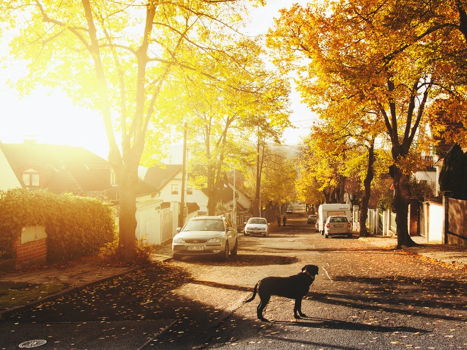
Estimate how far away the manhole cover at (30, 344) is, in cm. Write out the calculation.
Endpoints: (17, 346), (47, 341)
Real size ≈ 38.0 cm
Size in pixels = sqrt((47 - 17)^2 + (346 - 341)^2) = 30 px
Focal length ≈ 470 px
Distance = focal length * real size / size in pixels = 470 * 38.0 / 30 = 595.3 cm
